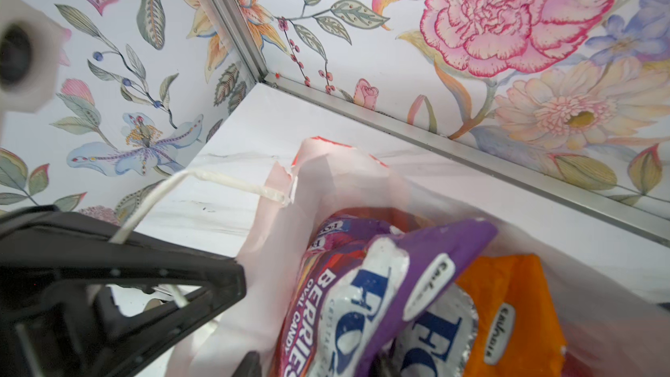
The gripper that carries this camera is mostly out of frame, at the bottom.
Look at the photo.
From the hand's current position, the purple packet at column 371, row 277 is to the right.
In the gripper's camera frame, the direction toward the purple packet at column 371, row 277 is up.
